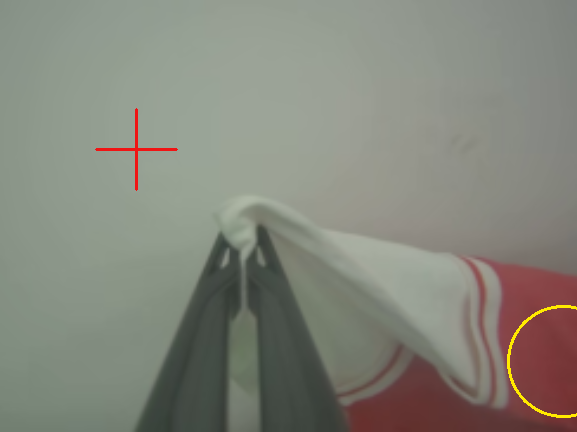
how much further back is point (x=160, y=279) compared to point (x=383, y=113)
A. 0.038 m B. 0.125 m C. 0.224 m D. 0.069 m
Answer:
A
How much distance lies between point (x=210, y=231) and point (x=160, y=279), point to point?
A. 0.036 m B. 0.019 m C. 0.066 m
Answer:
C
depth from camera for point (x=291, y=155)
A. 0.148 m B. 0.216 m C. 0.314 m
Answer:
B
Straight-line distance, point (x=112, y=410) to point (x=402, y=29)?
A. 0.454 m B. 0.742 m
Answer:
A
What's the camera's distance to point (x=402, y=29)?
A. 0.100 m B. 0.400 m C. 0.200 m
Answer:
C
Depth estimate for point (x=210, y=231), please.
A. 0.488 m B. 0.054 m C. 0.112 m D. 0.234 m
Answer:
D
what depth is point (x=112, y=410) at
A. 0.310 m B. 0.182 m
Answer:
A
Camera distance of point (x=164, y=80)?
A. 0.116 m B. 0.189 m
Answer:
B
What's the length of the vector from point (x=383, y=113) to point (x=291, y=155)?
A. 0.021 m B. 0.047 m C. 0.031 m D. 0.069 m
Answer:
D
